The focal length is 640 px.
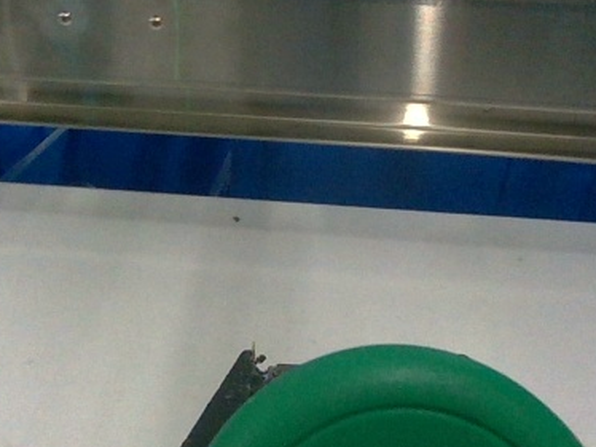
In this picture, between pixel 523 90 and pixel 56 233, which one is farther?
pixel 56 233

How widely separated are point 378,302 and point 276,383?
0.354 m

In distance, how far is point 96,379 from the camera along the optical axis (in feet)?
1.206

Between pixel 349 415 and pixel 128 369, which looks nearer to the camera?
pixel 349 415

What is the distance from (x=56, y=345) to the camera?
38.6 centimetres

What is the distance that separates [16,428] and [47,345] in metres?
0.058

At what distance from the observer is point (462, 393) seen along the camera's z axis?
0.211 ft

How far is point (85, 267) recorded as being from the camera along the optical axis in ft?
1.438

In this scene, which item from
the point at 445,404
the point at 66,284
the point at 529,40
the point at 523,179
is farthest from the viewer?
the point at 523,179

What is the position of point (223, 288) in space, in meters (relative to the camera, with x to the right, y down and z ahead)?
(-0.050, 0.043, 0.426)

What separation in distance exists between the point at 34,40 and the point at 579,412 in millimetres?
392

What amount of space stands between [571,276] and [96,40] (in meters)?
0.352

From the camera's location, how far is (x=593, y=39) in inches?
14.39

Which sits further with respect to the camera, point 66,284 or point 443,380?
point 66,284

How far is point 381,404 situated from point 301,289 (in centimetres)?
36.2

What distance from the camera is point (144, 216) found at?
480 mm

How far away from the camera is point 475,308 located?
415 mm

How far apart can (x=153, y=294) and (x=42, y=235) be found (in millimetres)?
108

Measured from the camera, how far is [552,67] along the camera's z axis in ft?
1.234

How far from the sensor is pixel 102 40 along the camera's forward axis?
0.392 metres

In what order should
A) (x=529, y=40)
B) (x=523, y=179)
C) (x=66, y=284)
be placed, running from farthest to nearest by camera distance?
1. (x=523, y=179)
2. (x=66, y=284)
3. (x=529, y=40)

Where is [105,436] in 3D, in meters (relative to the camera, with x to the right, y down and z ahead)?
(-0.103, 0.114, 0.339)

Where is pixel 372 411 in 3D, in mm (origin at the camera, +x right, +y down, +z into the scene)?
(7, 19, 65)
